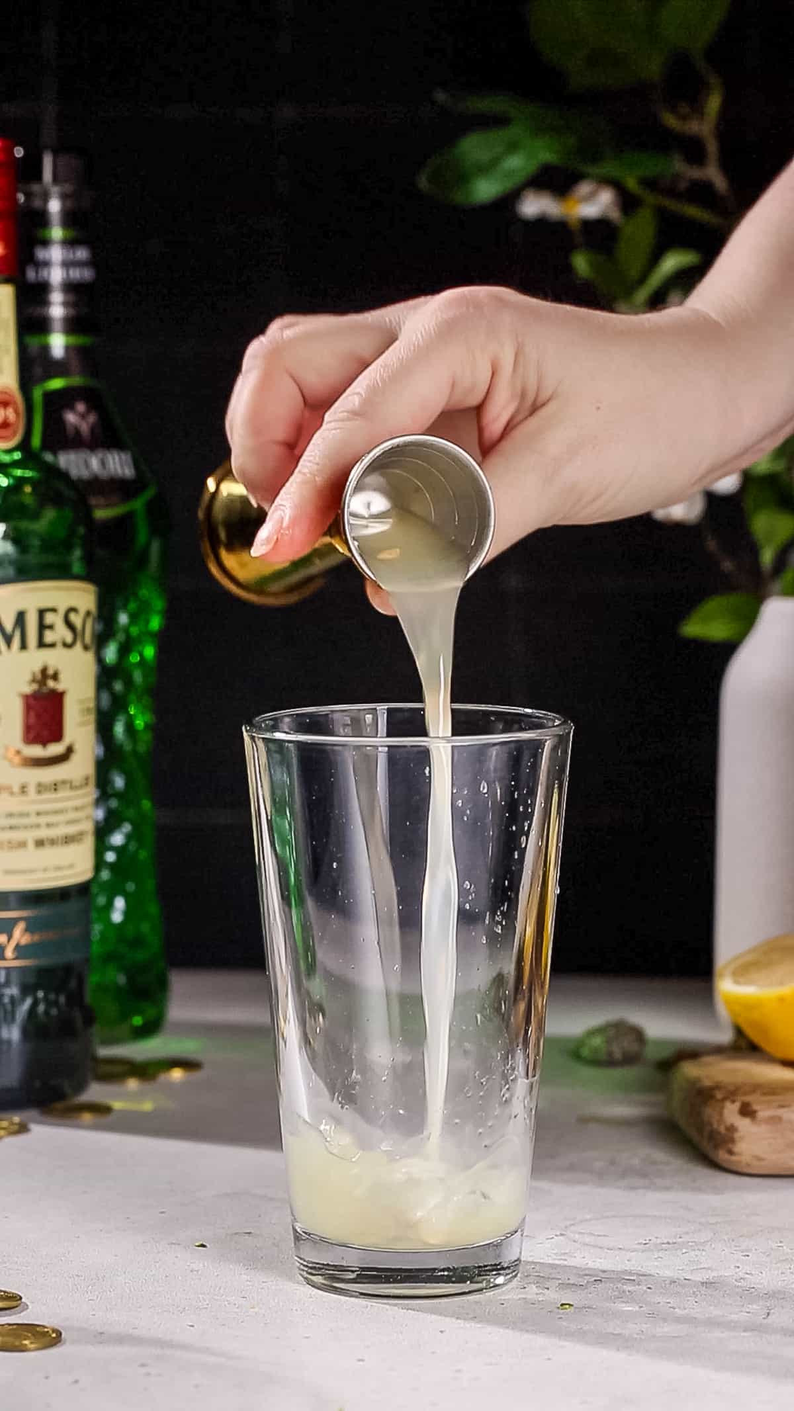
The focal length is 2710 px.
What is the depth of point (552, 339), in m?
0.75
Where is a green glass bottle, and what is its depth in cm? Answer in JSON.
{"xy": [122, 590], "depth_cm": 89.8}
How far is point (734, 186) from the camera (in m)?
0.96
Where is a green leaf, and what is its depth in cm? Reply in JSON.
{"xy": [513, 153], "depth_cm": 91.4}
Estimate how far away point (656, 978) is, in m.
0.99
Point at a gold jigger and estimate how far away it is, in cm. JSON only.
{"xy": [346, 538], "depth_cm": 65.7}
